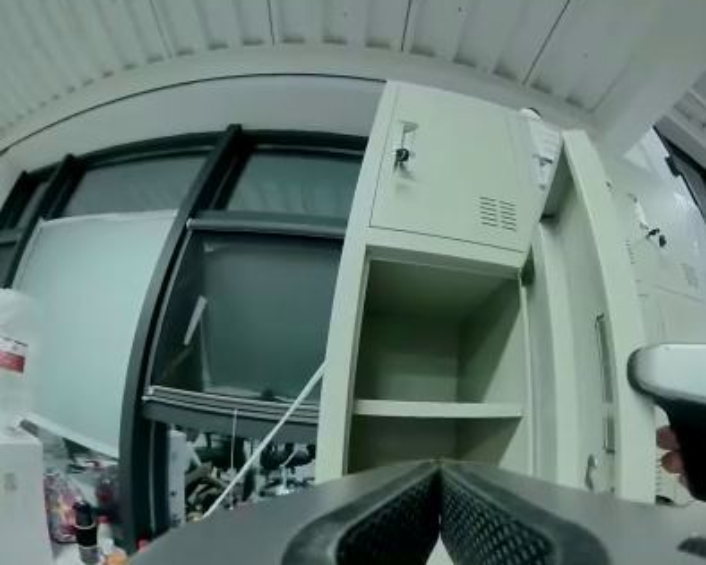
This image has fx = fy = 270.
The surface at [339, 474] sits 26.9 cm from the camera.
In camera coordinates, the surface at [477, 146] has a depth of 48.1 cm.
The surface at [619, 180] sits 46.2 cm from the camera.
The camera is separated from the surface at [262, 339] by 123.1 cm.
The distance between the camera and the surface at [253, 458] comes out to 66.3 cm.
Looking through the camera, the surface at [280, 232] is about 126.2 cm away.
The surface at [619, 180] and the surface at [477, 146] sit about 40.8 cm from each other.
